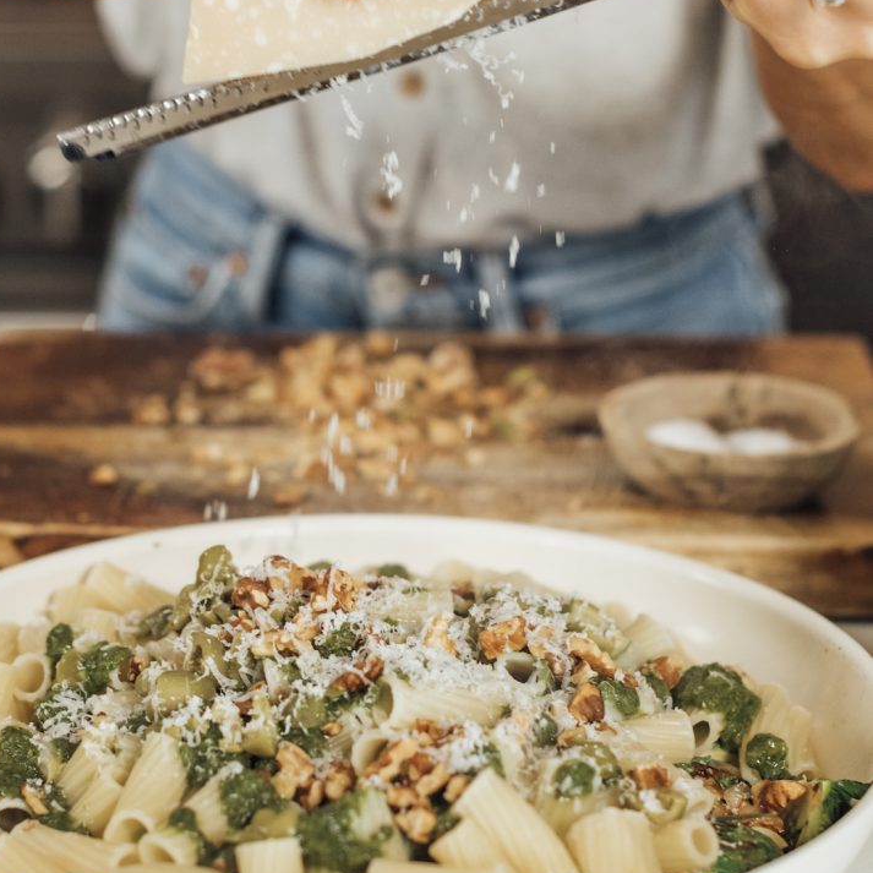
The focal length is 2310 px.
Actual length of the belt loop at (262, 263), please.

Approx. 55 mm.

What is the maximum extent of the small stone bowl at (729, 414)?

Approx. 100 mm.

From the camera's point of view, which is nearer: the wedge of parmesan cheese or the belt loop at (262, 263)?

The wedge of parmesan cheese.

